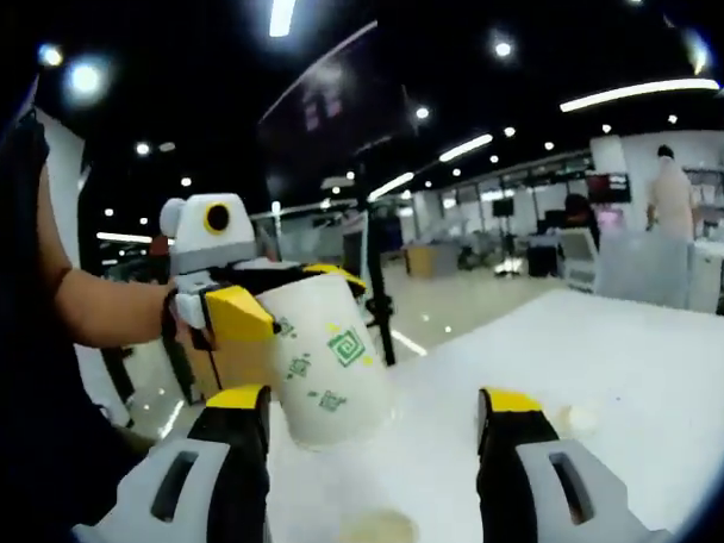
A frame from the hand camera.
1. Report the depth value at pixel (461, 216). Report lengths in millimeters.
5573 millimeters.
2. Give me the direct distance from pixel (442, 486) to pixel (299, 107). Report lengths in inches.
36.1 inches.
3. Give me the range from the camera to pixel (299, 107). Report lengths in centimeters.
61.8 centimeters.
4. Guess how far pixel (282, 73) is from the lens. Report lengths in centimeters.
179.7 centimeters.
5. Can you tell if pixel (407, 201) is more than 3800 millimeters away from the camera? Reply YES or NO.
YES.
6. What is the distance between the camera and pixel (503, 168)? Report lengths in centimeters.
482.6 centimeters.
